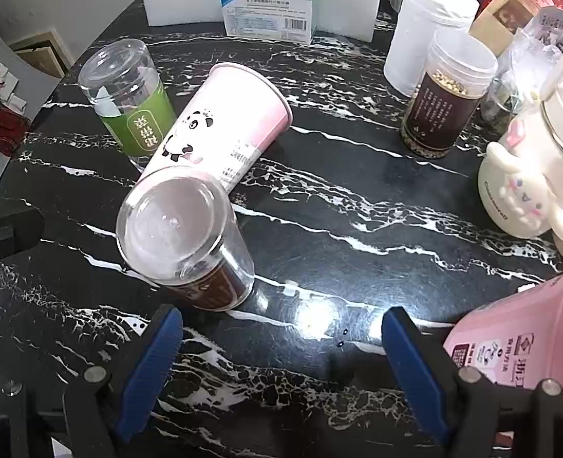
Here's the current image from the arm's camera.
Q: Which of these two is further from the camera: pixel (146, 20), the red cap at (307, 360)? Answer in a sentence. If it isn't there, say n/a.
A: n/a
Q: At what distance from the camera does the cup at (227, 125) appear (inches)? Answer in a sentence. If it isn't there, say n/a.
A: Its depth is about 8.6 inches.
